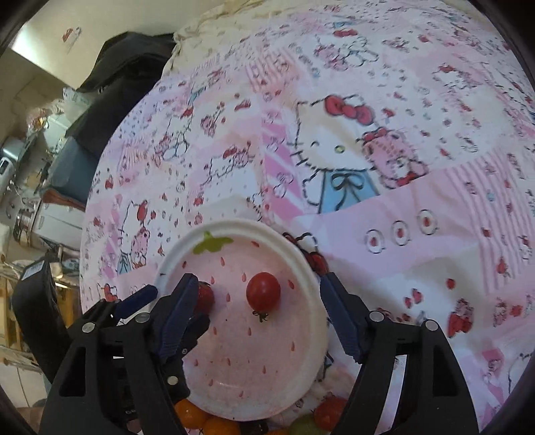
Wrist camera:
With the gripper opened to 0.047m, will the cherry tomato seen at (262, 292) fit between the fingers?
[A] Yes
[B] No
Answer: A
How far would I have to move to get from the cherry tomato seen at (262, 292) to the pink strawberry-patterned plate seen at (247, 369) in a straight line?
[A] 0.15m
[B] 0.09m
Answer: B
